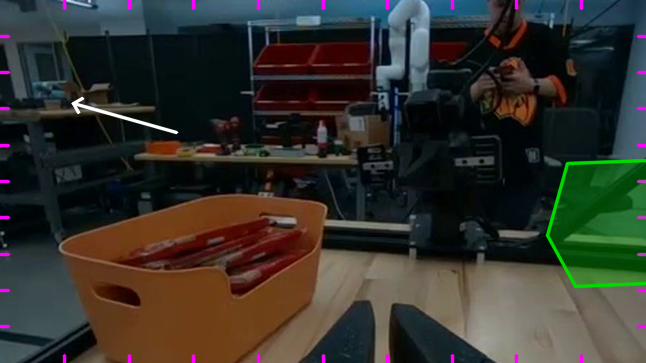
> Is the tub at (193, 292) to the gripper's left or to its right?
Left.
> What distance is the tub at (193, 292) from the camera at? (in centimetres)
38cm.
